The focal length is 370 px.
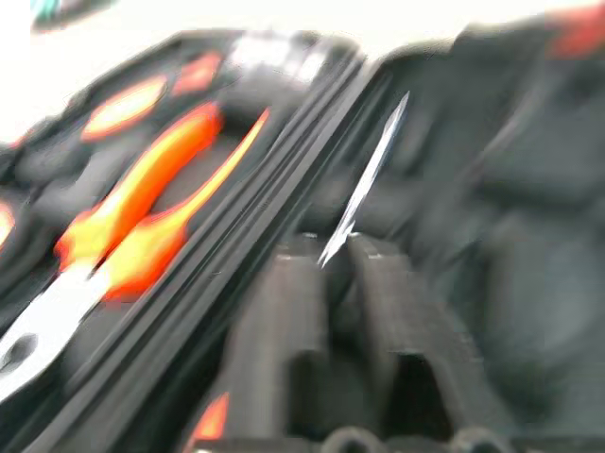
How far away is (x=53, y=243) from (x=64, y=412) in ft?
0.240

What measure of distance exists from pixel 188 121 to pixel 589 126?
160 millimetres

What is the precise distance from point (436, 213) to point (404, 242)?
1.7 cm

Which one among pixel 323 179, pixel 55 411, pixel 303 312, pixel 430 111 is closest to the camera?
pixel 303 312

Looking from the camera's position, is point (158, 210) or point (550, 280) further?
point (158, 210)

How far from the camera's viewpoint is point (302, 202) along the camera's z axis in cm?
12.0

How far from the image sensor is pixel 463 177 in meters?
0.128

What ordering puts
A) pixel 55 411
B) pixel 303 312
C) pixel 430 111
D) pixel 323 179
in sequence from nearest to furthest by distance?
pixel 303 312, pixel 55 411, pixel 323 179, pixel 430 111

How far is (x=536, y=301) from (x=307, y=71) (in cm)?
14.7

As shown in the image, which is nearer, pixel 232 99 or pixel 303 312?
pixel 303 312

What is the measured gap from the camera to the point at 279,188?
12.3cm

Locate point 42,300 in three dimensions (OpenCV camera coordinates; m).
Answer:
(-0.077, 0.021, 0.110)

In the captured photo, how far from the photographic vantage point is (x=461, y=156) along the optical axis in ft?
0.444

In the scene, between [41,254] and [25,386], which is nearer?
[25,386]

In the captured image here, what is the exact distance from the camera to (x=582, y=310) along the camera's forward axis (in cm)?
9.8

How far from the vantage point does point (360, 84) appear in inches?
6.29

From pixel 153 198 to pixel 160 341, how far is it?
0.221ft

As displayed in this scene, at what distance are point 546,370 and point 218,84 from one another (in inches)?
6.98

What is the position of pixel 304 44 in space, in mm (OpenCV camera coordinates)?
(3, -105, 210)

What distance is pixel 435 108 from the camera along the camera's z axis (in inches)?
6.08

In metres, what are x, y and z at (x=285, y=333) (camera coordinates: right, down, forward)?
(-0.002, 0.017, 0.061)

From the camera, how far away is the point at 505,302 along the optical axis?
0.100 metres

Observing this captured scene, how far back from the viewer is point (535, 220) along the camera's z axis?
11.6 centimetres
